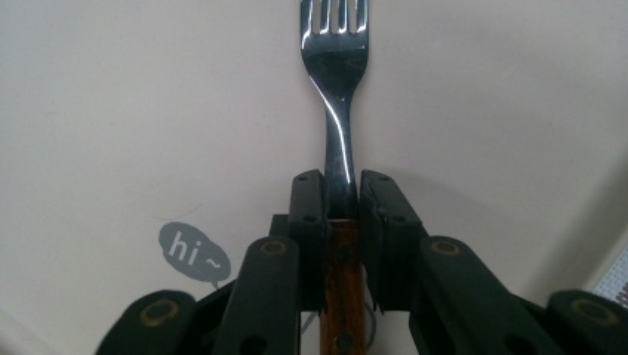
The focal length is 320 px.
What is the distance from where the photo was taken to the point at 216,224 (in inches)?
5.05

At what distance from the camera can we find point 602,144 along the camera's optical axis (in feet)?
0.355

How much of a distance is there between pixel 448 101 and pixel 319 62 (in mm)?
51

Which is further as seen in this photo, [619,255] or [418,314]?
[619,255]

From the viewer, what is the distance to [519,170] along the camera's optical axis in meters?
0.113

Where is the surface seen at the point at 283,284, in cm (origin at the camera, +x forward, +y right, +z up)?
(5.8, -0.5, -1.9)

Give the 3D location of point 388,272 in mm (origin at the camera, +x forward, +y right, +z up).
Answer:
(74, 17, -22)

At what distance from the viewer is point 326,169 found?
97 millimetres

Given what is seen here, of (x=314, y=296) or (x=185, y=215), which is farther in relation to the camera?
(x=185, y=215)

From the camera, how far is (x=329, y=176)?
96 mm

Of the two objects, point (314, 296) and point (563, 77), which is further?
point (563, 77)

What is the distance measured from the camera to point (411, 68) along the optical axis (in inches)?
4.64

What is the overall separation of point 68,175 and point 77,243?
3.0cm

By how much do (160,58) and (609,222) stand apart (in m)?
0.177

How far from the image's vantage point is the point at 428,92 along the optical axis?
0.385 ft

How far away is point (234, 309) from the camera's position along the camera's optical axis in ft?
0.170

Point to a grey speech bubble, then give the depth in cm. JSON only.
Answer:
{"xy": [194, 252], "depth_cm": 13.0}

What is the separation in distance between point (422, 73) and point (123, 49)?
0.397 feet
